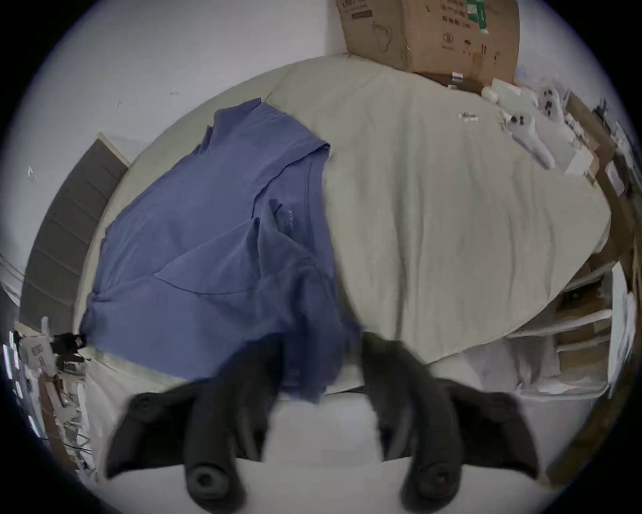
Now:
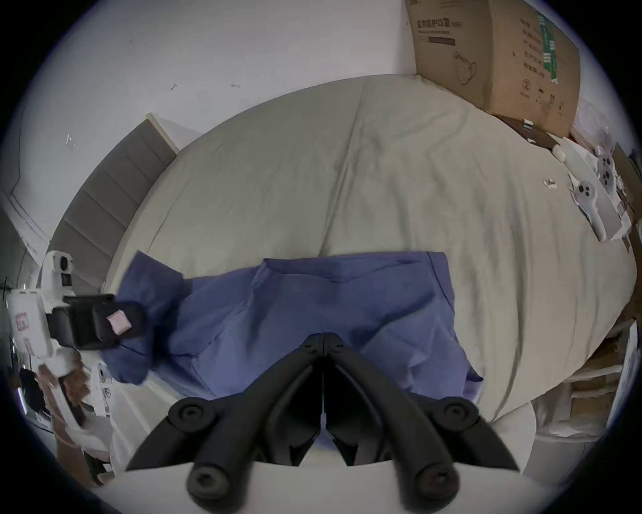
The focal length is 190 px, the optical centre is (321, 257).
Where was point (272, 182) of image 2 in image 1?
[187, 171]
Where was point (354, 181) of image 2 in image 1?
[244, 150]
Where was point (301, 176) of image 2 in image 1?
[207, 159]
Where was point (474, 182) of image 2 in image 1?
[362, 120]
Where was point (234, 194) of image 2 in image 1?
[161, 189]
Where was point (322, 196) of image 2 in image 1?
[217, 170]
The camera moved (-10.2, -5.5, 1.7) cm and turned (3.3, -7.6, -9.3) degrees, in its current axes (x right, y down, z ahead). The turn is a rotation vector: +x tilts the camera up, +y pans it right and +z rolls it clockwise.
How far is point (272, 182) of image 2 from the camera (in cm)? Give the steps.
Same point in image 1: (187, 171)
Lens distortion: too large to triangulate
Depth: about 30.0 cm
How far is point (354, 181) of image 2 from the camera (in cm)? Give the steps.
Same point in image 1: (244, 150)
Lens distortion: too large to triangulate
Depth: about 24.7 cm
